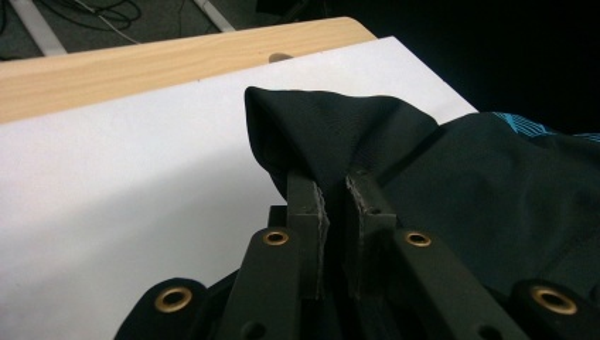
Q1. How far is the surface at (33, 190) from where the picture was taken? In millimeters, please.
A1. Its depth is about 219 millimeters.

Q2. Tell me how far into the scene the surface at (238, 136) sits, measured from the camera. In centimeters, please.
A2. Its depth is about 31.1 centimeters.

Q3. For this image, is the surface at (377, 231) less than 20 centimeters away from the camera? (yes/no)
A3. yes

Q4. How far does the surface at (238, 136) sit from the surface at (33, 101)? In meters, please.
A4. Estimated: 0.187 meters.

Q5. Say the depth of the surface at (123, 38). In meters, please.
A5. It's about 1.266 meters away.

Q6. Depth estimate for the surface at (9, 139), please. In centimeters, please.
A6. Somewhere near 23.4 centimeters.

